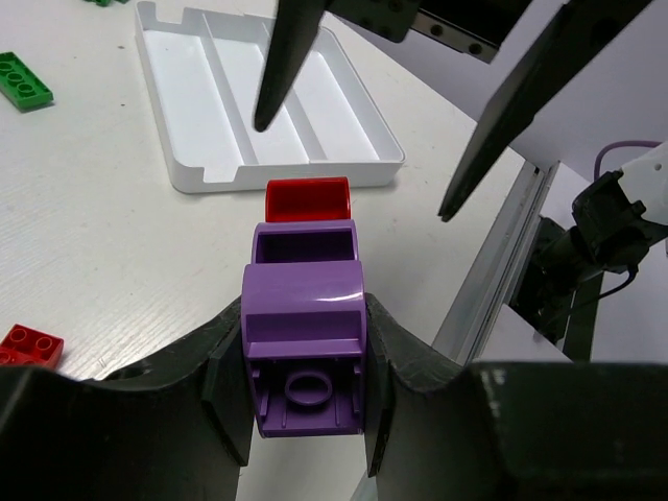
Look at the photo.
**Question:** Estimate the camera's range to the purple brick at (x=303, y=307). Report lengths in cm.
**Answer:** about 10.4 cm

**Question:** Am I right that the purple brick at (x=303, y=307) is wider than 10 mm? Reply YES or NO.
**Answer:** YES

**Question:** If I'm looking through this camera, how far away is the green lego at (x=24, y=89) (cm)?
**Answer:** about 38.5 cm

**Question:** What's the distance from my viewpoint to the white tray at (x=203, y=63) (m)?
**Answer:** about 0.508 m

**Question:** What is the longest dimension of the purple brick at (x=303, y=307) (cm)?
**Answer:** about 6.3 cm

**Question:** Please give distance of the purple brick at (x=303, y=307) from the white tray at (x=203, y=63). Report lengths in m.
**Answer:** about 0.499 m

